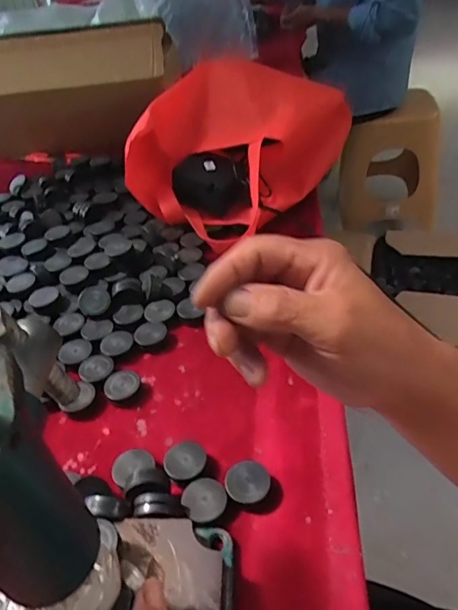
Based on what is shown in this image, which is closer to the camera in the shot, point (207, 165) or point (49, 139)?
point (207, 165)

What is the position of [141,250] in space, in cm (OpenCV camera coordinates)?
(-10.6, -6.5, 57.7)

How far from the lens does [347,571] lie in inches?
12.32

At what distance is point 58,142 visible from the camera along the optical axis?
2.896 ft

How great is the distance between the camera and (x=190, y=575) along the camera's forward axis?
292 millimetres

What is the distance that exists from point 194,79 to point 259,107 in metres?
0.11

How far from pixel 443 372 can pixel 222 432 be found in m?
0.20

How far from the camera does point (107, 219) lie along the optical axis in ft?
2.12

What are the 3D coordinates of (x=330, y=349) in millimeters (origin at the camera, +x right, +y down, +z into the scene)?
(50, 22, 236)

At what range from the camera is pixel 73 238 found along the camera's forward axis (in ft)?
2.09

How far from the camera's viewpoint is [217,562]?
0.30 meters

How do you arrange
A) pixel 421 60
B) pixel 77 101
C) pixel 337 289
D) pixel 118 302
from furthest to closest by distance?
pixel 421 60
pixel 77 101
pixel 118 302
pixel 337 289

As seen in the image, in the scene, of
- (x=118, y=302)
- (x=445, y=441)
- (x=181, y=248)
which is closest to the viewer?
(x=445, y=441)

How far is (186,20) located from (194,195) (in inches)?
40.28

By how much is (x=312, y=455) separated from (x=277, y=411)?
0.05m

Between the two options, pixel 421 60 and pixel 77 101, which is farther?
pixel 421 60

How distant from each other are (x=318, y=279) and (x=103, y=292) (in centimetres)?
31.8

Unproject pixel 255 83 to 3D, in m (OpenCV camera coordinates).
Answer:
(0.037, -0.306, 0.661)

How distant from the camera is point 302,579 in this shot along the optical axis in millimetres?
314

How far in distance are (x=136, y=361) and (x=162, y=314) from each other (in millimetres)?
59

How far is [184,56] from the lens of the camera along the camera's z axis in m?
1.28

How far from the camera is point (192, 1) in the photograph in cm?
138.0

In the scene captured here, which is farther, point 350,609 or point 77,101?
point 77,101
